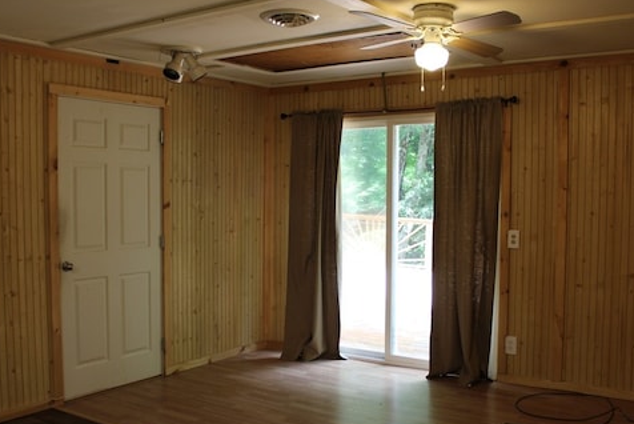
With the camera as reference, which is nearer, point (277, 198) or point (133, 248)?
point (133, 248)

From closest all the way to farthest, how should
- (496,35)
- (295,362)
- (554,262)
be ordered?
1. (496,35)
2. (554,262)
3. (295,362)

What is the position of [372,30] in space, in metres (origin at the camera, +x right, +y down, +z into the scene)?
(0.32, -1.05, 3.92)

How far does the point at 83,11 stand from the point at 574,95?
11.0ft

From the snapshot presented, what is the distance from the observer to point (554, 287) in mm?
4894

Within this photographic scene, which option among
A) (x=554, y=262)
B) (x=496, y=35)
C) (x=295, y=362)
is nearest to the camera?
(x=496, y=35)

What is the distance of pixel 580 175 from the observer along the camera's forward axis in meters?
4.83

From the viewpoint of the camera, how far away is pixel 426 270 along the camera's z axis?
5.51 metres

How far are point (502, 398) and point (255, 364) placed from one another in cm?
209

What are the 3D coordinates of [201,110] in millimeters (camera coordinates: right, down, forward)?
(-961, -848, 5645)

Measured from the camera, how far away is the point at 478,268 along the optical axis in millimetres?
5097

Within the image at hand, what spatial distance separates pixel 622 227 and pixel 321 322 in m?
2.54

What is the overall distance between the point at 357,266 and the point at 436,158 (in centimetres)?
122

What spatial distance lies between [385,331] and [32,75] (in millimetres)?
3336

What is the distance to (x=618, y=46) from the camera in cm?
446

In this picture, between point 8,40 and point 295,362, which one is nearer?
point 8,40

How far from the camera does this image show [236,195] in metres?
6.02

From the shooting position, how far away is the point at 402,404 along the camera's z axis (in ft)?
15.1

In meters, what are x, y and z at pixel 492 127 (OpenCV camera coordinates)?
(1.32, -0.64, 5.08)

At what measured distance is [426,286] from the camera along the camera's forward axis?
551cm

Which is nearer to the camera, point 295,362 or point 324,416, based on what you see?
point 324,416

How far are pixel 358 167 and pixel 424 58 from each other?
2523mm

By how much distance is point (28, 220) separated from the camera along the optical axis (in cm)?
438
